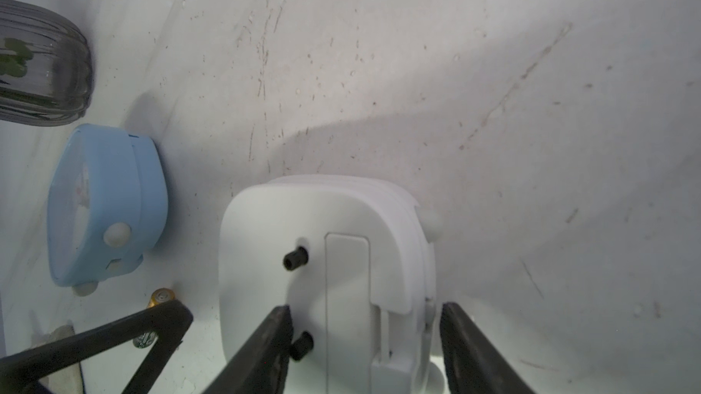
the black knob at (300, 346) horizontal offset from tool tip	left by 0.9 inches
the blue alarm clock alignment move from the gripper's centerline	left by 6.1 inches; up by 0.1 inches
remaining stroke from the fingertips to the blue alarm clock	2.7 inches
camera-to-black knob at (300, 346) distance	3.6 inches
